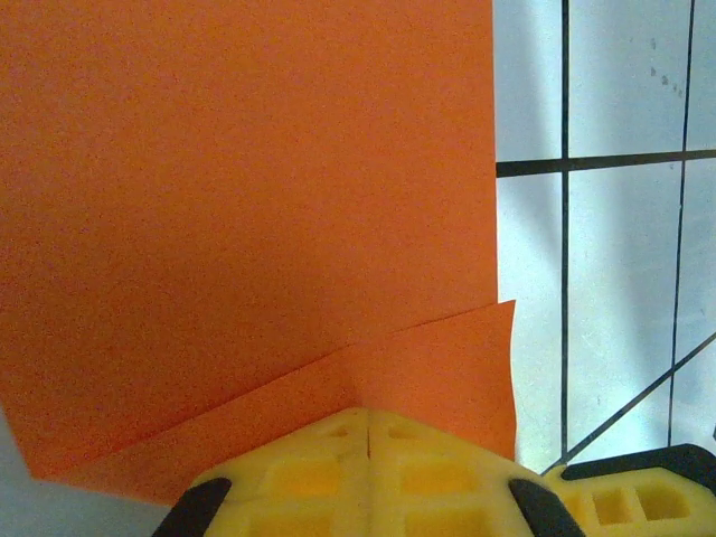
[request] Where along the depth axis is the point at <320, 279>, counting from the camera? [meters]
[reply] 0.085 meters
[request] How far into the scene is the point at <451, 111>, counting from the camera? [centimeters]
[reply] 10.1 centimeters
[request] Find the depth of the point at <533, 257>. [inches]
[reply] 5.0 inches
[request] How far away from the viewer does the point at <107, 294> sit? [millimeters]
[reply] 64 millimeters
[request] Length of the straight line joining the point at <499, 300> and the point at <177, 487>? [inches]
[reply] 3.5 inches
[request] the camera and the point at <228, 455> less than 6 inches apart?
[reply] yep
